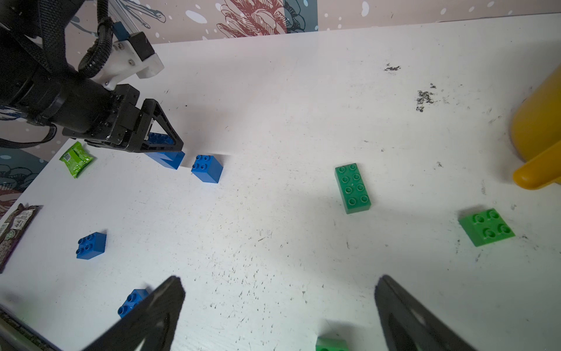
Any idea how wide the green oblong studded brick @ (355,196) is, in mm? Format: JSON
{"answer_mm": 34}
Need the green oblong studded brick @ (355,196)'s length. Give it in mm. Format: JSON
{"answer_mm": 66}
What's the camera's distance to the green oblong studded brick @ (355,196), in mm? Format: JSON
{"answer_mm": 272}
